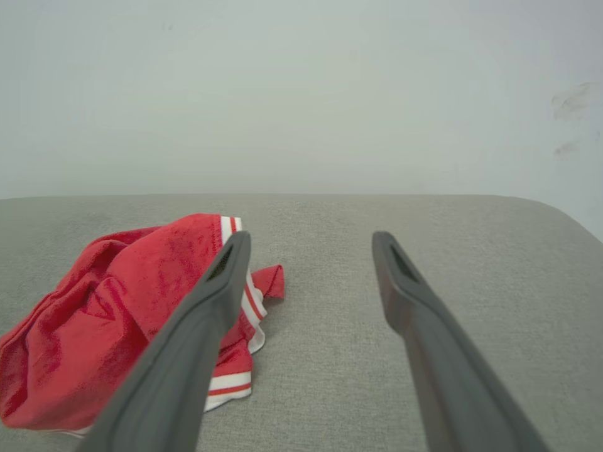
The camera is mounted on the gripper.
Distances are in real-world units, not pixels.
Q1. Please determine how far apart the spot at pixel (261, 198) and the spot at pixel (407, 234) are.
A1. The distance separating the spot at pixel (261, 198) and the spot at pixel (407, 234) is roughly 232 millimeters.

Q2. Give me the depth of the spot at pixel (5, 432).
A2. The spot at pixel (5, 432) is at a depth of 217 millimeters.

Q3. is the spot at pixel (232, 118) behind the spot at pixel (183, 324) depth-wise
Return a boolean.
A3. true

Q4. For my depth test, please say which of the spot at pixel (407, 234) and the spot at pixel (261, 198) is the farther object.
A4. Between the spot at pixel (407, 234) and the spot at pixel (261, 198), the object deeper in the scene is the spot at pixel (261, 198).

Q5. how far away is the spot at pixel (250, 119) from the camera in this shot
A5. The image puts the spot at pixel (250, 119) at a depth of 604 millimeters.

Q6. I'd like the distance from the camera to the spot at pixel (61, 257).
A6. Along the camera's viewing axis, the spot at pixel (61, 257) is 376 millimeters out.

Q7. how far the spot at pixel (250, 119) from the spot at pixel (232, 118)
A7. Measured in 3D, the distance from the spot at pixel (250, 119) to the spot at pixel (232, 118) is 37 millimeters.

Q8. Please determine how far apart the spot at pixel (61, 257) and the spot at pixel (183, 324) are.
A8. Taking depth into account, the spot at pixel (61, 257) and the spot at pixel (183, 324) are 405 millimeters apart.

